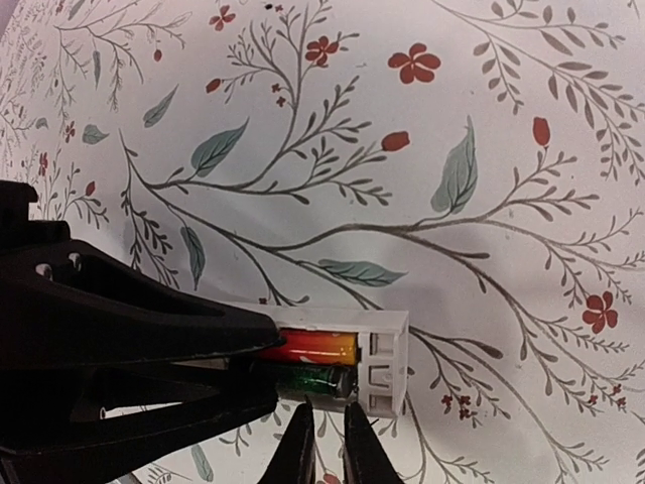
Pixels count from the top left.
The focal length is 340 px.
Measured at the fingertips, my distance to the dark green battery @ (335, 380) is 0.013 m.
